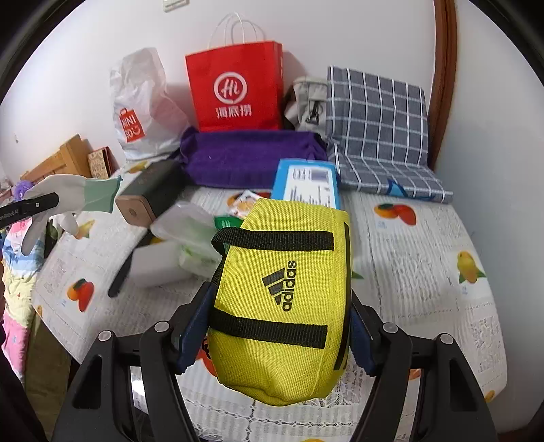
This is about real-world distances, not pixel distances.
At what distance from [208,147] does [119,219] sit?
29.3cm

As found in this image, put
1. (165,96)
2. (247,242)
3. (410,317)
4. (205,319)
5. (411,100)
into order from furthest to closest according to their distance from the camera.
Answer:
1. (165,96)
2. (411,100)
3. (410,317)
4. (247,242)
5. (205,319)

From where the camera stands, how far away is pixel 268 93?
1.391 feet

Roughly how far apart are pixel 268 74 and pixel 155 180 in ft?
1.13

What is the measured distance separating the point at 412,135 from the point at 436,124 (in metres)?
0.21

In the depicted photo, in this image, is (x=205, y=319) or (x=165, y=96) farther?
(x=165, y=96)

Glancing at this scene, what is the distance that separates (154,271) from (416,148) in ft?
1.87

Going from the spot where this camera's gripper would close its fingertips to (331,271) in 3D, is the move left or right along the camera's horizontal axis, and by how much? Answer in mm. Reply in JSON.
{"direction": "right", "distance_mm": 26}

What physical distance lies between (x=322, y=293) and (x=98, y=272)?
348mm

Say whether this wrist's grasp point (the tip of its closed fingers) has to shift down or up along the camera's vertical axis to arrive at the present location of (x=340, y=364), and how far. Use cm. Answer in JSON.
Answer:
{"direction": "down", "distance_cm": 2.5}

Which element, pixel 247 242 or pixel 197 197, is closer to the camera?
pixel 247 242

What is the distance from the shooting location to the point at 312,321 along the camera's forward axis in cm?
8.8

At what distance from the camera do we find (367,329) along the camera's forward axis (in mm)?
72

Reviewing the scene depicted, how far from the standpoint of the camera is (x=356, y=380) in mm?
155

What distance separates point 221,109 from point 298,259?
508mm

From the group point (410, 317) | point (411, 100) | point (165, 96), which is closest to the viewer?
point (410, 317)

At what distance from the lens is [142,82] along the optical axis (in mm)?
337

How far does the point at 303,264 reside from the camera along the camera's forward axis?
0.338 ft

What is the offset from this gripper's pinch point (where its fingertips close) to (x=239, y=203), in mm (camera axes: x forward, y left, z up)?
(206, 62, 81)

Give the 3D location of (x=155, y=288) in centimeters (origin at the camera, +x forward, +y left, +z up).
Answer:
(23.3, 15.7, -7.5)

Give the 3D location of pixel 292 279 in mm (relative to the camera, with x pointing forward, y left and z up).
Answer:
(100, -8, -23)

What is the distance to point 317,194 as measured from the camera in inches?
10.12

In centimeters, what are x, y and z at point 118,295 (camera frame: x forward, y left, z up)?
(22.1, 22.0, -8.9)

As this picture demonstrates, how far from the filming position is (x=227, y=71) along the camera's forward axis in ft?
1.26

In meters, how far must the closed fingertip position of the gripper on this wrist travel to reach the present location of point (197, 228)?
0.15

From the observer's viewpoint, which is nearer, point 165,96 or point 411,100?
point 411,100

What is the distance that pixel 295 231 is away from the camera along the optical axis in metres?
0.11
